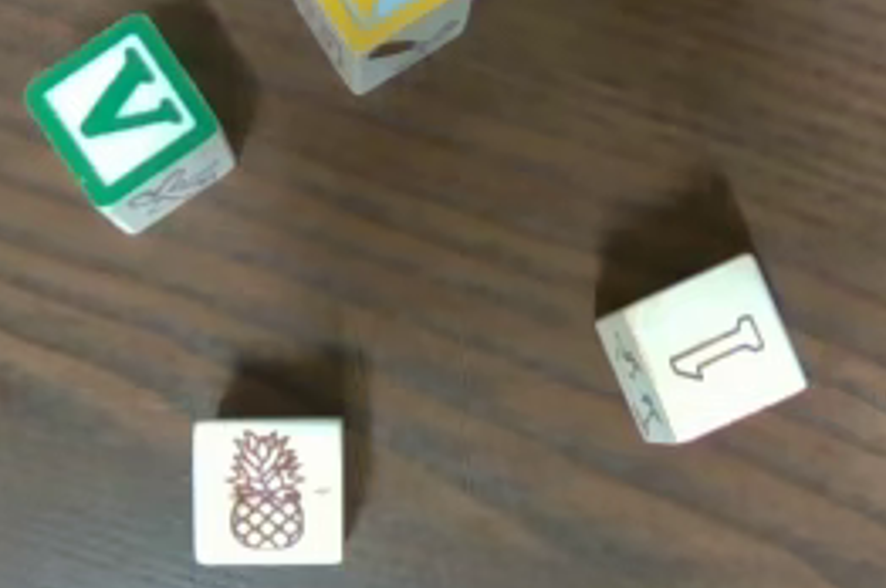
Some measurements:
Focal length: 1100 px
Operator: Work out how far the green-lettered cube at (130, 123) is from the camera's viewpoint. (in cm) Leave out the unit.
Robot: 22.0
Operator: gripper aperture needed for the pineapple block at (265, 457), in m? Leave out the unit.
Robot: 0.030
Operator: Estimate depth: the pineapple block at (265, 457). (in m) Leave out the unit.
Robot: 0.223
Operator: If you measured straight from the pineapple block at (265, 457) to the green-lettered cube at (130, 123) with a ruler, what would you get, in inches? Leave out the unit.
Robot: 2.9
